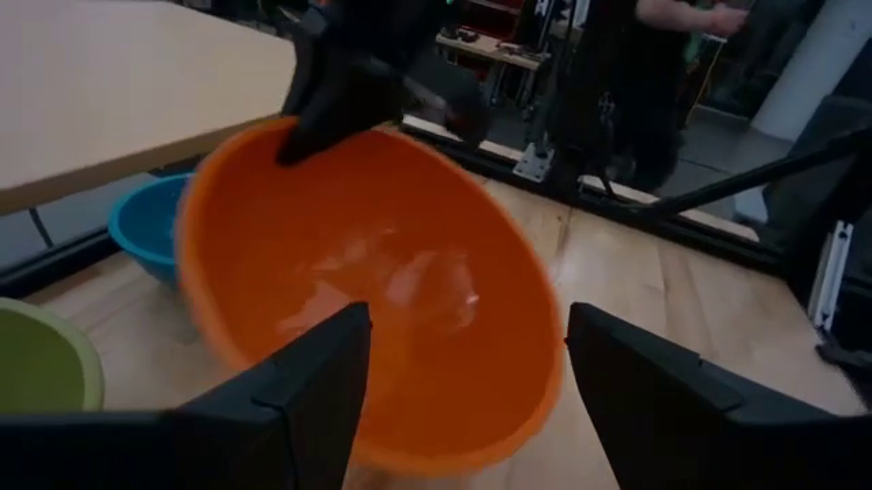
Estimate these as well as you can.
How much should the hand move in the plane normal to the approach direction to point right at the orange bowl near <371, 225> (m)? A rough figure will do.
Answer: Move the gripper 0.06 m to the left and 0.03 m down.
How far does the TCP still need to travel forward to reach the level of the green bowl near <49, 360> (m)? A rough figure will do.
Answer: 0.11 m along the approach axis.
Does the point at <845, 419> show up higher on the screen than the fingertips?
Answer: No.
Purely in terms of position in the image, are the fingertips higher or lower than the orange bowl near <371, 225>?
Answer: In the image, the fingertips appear lower than the orange bowl near <371, 225>.
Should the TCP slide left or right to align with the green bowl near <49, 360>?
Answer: My answer: left.
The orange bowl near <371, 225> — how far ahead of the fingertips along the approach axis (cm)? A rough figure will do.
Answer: Around 20 cm forward.
